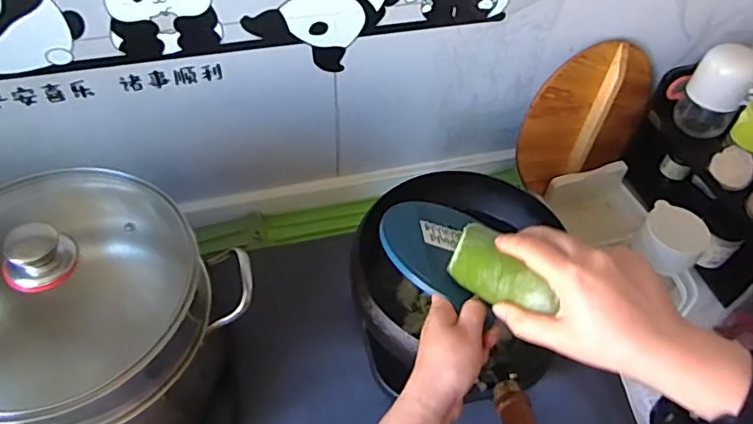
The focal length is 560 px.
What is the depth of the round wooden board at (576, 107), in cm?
88.0
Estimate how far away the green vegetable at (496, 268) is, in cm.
49.5
